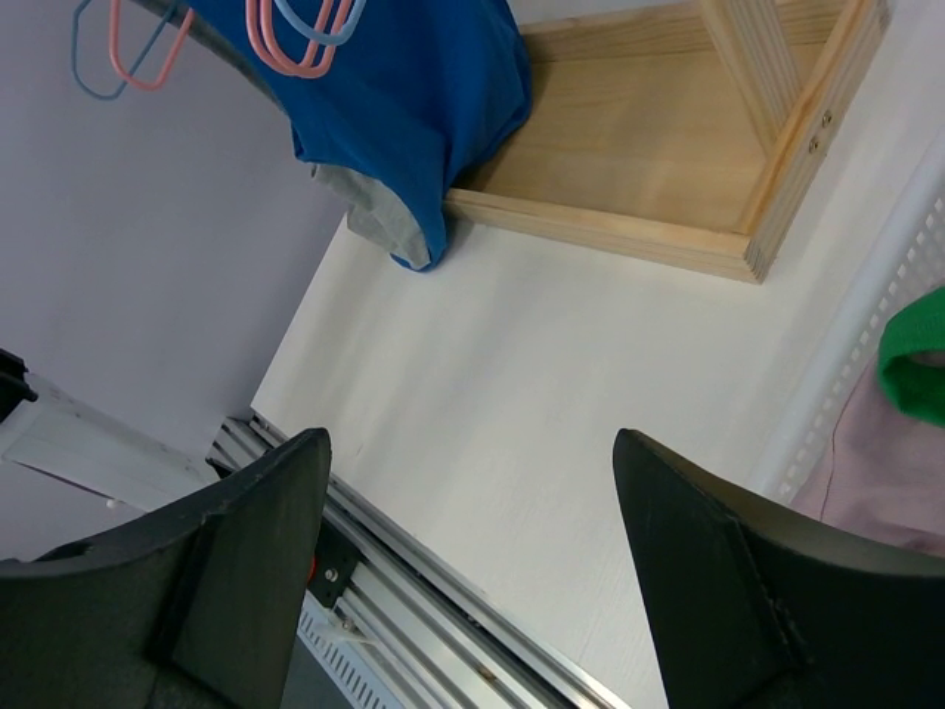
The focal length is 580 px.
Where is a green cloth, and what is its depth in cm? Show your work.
Position in the image: (913, 384)
Edge pixels: (911, 306), (911, 415)
Span in the image = 415 - 306 = 109 px
True span: about 5.6 cm
Distance = focal length * true span / span in the image = 580 * 5.6 / 109 = 29.8 cm
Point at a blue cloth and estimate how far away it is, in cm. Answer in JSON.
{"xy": [421, 96], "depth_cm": 59.2}
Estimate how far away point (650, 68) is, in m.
0.593
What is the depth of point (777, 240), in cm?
44.4
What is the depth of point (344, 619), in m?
0.603
